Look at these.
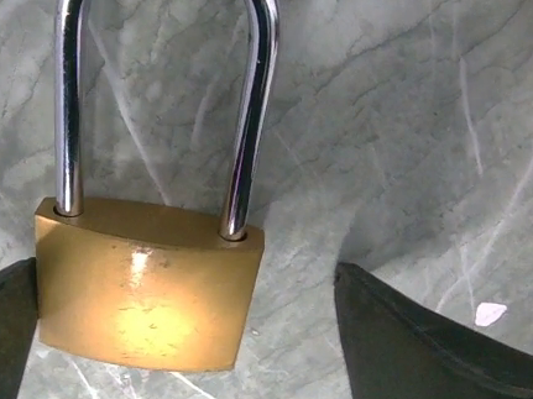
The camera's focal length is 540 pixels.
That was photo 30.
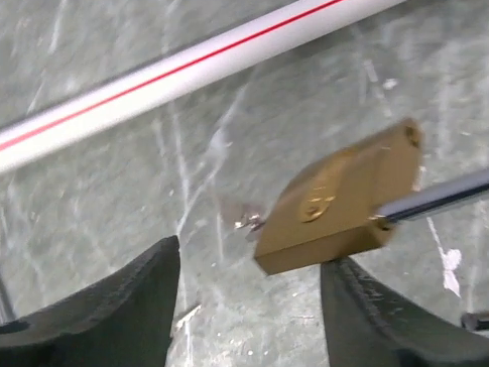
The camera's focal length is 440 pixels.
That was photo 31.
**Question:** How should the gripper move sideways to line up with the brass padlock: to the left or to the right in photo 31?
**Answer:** right

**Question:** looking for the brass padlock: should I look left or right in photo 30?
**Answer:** left

